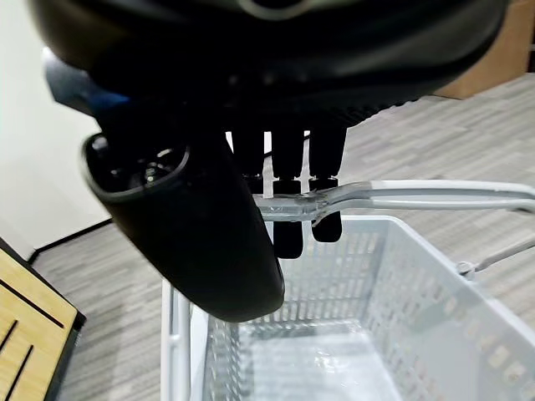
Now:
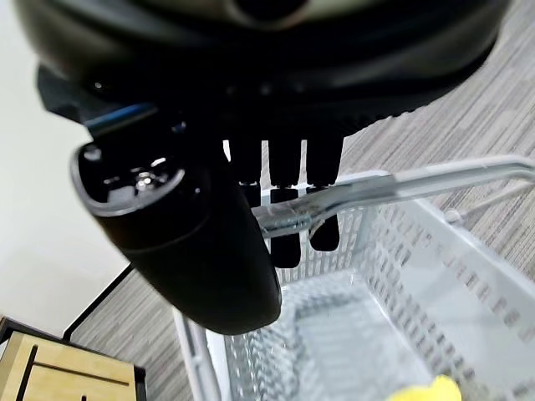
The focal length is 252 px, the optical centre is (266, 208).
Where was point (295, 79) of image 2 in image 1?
on the gripper
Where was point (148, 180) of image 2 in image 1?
moved
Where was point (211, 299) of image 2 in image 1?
on the gripper
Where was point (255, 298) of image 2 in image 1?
on the gripper
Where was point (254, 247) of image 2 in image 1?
on the gripper
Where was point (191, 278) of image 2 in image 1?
on the gripper
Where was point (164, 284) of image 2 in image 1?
on the gripper
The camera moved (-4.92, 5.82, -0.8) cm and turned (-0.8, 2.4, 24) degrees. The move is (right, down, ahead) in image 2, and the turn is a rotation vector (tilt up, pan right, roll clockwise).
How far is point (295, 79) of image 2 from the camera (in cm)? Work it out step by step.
Same point in image 1: it moves with the camera, so can't triangulate
Estimated depth ≈ 5.1 cm
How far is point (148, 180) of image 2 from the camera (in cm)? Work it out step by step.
Same point in image 1: it moved, so can't triangulate
Estimated depth ≈ 5.5 cm
